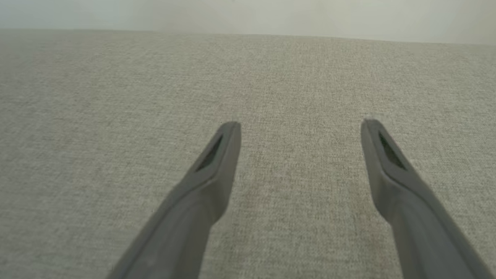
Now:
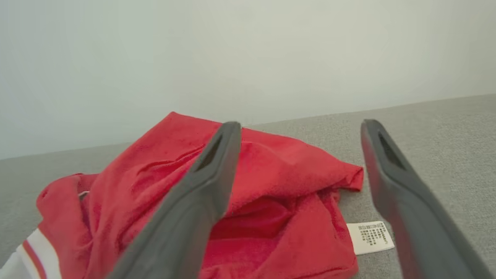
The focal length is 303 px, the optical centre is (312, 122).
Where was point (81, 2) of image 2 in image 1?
out of view
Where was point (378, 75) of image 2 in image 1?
out of view
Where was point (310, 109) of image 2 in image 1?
[310, 29]
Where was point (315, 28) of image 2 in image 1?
out of view
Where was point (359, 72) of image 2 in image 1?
out of view
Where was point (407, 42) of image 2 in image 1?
out of view
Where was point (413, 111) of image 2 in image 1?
[460, 49]
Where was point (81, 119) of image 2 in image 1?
out of view
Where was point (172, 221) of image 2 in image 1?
on the gripper
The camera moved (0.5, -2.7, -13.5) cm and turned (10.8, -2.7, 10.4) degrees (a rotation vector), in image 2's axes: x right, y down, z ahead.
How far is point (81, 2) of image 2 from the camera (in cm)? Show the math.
Same point in image 1: out of view, so can't triangulate
Depth by eye ≈ 54.2 cm
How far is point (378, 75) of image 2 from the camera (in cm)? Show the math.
Same point in image 1: out of view, so can't triangulate
Depth by eye ≈ 59.3 cm
